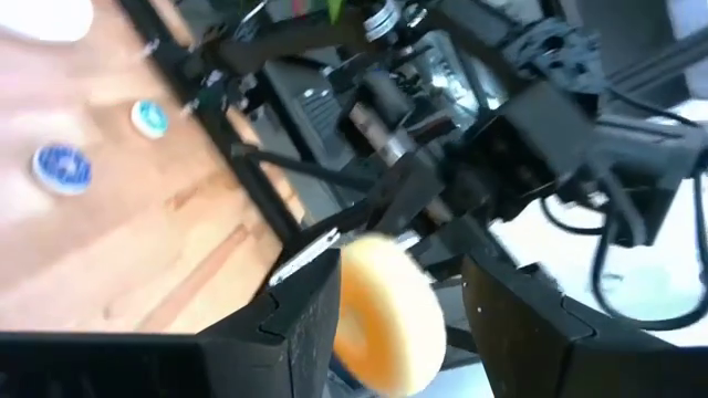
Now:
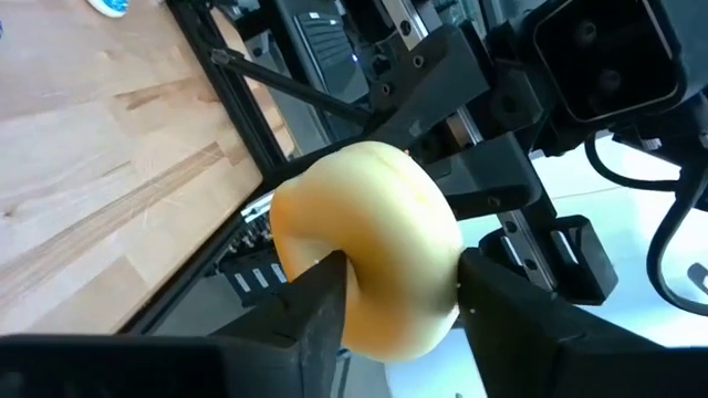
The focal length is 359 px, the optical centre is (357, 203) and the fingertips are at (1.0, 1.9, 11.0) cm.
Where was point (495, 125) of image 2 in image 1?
[458, 207]
